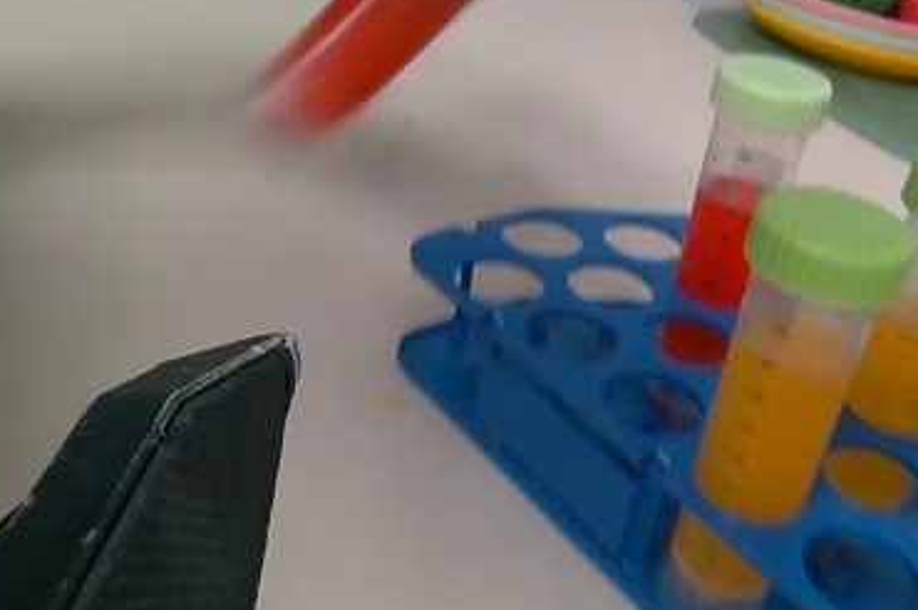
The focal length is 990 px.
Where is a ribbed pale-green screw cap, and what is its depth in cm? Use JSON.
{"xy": [824, 244], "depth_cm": 19.8}
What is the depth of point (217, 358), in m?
0.085
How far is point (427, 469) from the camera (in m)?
0.296
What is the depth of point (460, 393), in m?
0.321
